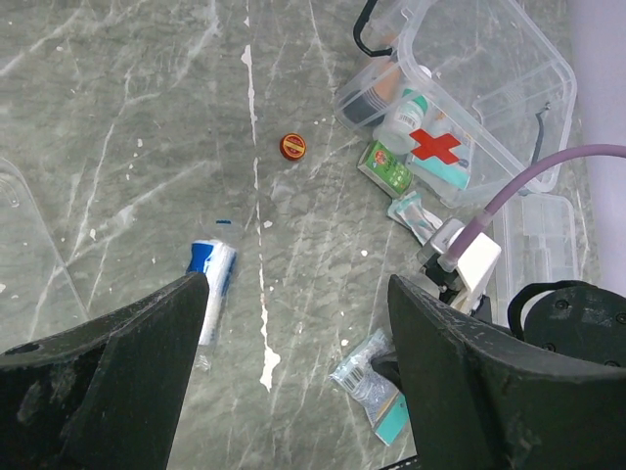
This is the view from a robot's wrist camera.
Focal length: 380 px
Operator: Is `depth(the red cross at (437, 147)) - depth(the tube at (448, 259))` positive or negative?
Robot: Positive
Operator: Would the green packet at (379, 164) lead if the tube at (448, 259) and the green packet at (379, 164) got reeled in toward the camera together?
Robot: No
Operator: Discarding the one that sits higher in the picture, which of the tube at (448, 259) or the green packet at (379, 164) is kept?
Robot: The tube
